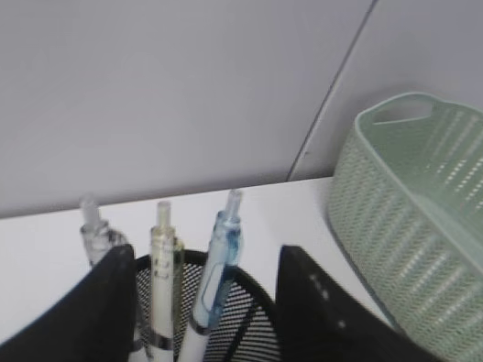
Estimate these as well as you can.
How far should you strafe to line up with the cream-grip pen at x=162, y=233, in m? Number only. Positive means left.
+0.017
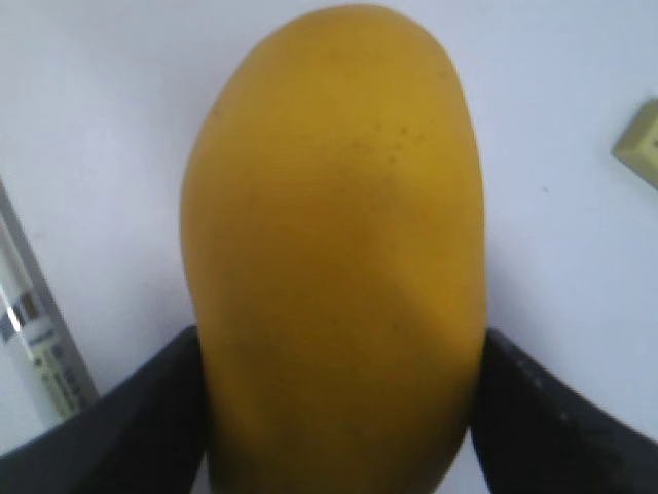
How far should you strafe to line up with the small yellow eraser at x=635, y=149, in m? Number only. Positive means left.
-0.084
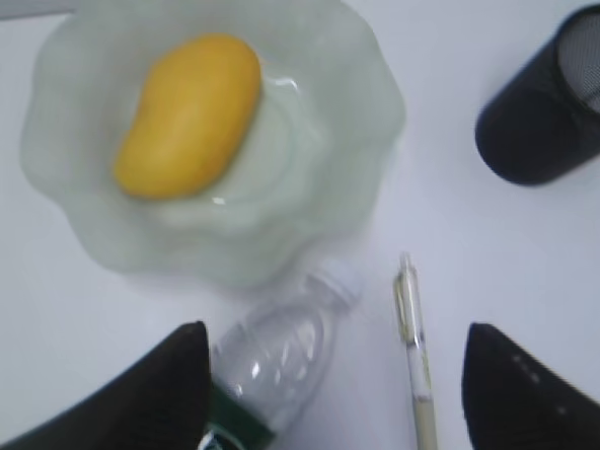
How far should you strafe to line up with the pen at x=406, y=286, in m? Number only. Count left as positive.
-0.049
